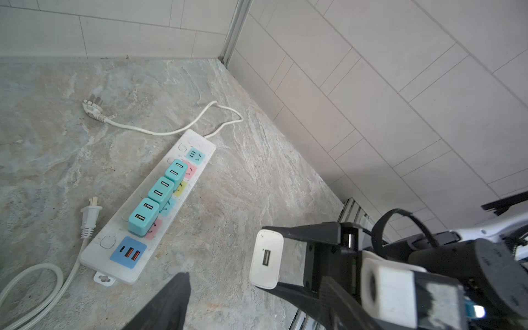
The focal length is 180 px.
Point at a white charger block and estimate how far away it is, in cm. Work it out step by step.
Position in the image: (264, 269)
Edges: (252, 257), (280, 261)
Size in pixels = √((280 − 252)² + (261 − 257)²) = 28 px
Real size ≈ 2.6 cm
Distance from the camera = focal length × real size / size in pixels = 180 × 2.6 / 28 = 16.7 cm
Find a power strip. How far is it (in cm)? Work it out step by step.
Position in the image: (114, 243)
Edges: (131, 194), (170, 224)
Size in pixels = √((170 − 131)² + (224 − 194)²) = 49 px
Real size ≈ 7.8 cm
Distance from the camera = focal length × real size / size in pixels = 180 × 7.8 / 49 = 28.7 cm
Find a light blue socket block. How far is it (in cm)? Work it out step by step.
Position in the image: (143, 216)
Edges: (134, 210), (152, 223)
Size in pixels = √((152 − 134)² + (223 − 210)²) = 22 px
Real size ≈ 3.0 cm
Distance from the camera = focal length × real size / size in pixels = 180 × 3.0 / 22 = 24.5 cm
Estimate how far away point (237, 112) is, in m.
0.604
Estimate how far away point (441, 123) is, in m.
0.481
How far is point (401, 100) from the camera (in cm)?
50.7
